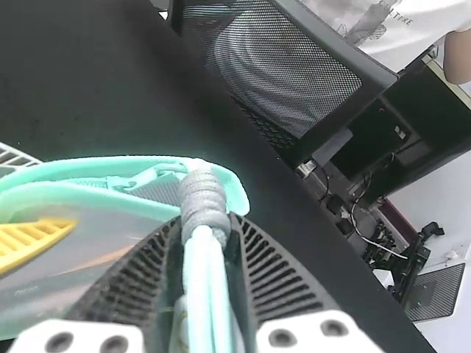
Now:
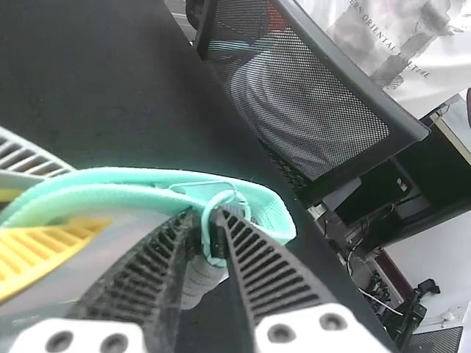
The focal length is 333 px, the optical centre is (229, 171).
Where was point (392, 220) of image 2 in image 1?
[394, 168]
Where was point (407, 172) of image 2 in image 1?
[405, 119]
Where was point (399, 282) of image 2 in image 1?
[404, 227]
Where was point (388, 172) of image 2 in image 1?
[384, 121]
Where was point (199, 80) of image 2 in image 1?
[181, 50]
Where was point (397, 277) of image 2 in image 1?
[401, 223]
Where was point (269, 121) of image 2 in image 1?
[257, 84]
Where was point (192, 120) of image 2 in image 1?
[177, 93]
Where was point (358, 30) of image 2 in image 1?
out of view
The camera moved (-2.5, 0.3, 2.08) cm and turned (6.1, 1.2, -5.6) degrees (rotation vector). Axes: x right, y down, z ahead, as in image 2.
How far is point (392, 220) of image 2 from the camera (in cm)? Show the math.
Same point in image 1: (394, 168)
Lens distortion: small
Without the rotation = (394, 168) rotated by (-6.1, -1.2, 5.6) degrees = (384, 219)
Disparity in x = 384 − 392 = -8 px, too small to triangulate
Depth ≈ 130.9 cm
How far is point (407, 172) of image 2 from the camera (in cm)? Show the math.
Same point in image 1: (405, 119)
Lens distortion: small
Without the rotation = (405, 119) rotated by (-6.1, -1.2, 5.6) degrees = (397, 172)
Disparity in x = 397 − 407 = -10 px
Pixels from centre = 397 − 229 = 168 px
Depth = (focal length × move right − pixels from centre × move ahead) / disparity = (333 × (-2.5) − 168 × 2.08) / (-10) = (-832.5 − 349.44) / (-10) = -1181.94 / (-10) = 118.2 cm
